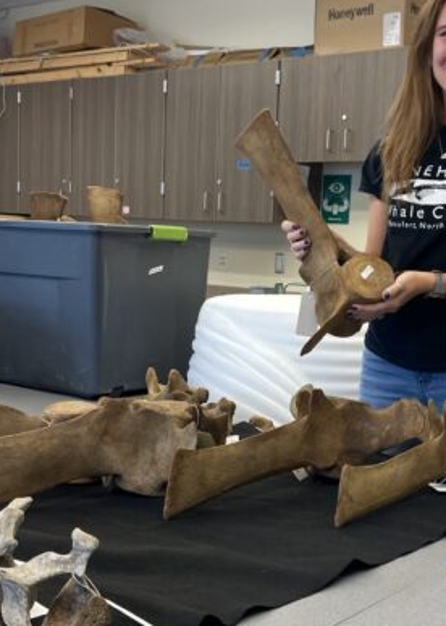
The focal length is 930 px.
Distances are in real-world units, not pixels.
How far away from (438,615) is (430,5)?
1.02m

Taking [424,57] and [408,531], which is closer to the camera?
[408,531]

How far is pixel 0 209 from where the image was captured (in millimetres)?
5930

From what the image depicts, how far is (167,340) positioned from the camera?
211cm

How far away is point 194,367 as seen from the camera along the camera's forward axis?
2.09m

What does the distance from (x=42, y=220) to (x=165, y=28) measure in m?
3.63

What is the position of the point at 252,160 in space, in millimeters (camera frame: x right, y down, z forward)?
(39, -196, 1224)

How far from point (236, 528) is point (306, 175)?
381 cm

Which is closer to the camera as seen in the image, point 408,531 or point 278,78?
point 408,531

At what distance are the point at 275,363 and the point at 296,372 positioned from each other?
0.17 feet

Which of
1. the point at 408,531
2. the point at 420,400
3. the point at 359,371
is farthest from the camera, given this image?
the point at 359,371

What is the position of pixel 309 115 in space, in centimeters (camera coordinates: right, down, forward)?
(41, -93, 446)

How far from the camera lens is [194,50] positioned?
513 cm

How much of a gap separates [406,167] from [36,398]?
0.86 m

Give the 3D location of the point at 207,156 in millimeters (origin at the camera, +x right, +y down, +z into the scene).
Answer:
(-79, -807, 4880)

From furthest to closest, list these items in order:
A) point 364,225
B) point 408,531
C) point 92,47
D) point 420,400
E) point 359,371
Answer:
point 92,47, point 364,225, point 359,371, point 420,400, point 408,531

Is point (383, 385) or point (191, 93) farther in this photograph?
point (191, 93)

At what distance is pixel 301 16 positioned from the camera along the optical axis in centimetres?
482

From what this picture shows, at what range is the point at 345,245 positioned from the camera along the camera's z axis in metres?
1.32

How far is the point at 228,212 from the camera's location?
479cm

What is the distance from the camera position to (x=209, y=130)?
4.88 metres

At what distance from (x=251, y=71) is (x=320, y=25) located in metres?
0.43

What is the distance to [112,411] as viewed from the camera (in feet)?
3.36
